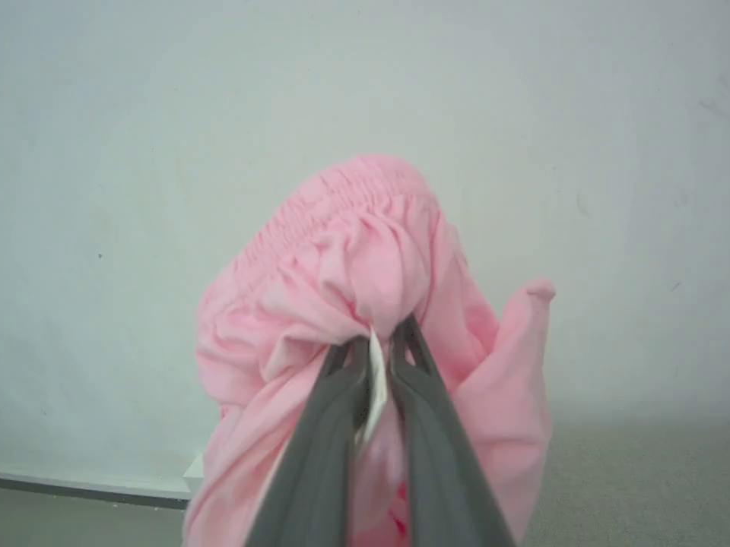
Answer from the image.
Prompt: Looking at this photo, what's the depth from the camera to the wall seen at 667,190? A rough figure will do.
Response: 14in.

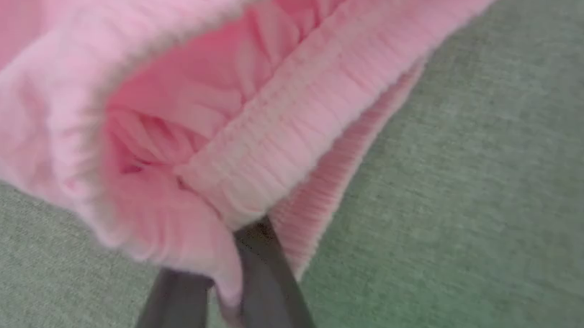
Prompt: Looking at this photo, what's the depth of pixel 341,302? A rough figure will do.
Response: 4in.

